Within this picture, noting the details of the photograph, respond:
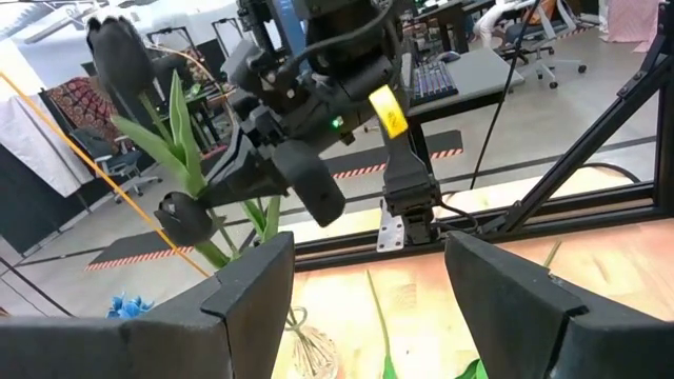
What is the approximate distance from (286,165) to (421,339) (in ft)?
1.223

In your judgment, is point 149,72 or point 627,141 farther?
point 627,141

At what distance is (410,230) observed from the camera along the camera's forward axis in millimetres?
614

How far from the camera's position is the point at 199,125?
13.600 feet

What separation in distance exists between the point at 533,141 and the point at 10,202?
18.591 feet

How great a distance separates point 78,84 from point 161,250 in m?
3.289

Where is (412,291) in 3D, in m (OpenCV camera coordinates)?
(0.121, 0.165, 0.571)

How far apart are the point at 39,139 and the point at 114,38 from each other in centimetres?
554.0

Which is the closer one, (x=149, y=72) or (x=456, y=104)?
(x=149, y=72)

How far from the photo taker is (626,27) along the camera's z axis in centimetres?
358.5

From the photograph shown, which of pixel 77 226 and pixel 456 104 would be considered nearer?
pixel 456 104

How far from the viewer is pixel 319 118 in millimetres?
284

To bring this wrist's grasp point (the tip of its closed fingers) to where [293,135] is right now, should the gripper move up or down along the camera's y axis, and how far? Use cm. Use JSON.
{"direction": "up", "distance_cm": 6.7}

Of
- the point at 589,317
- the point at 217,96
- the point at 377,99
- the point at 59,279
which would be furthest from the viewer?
the point at 217,96

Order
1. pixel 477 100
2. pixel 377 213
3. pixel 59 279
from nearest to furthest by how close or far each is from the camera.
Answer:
1. pixel 377 213
2. pixel 477 100
3. pixel 59 279

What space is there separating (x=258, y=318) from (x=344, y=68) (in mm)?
249

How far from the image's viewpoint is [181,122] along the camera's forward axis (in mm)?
266

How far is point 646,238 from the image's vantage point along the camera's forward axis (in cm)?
49.9

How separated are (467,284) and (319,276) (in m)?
0.620

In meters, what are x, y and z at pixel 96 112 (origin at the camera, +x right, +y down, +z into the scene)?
(-3.537, -1.175, 4.905)

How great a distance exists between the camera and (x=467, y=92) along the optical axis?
3.994 feet

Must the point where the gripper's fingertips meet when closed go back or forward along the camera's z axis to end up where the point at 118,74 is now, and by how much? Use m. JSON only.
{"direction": "forward", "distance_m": 0.110}

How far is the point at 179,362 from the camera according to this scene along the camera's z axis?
0.145 ft

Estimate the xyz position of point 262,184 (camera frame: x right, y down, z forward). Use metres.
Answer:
(-0.068, -0.007, 0.301)

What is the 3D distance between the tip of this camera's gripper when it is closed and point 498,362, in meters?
0.046

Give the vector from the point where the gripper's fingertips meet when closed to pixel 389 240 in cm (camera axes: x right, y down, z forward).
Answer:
(8.4, 7.2, 54.6)

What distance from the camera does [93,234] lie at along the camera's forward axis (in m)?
4.116
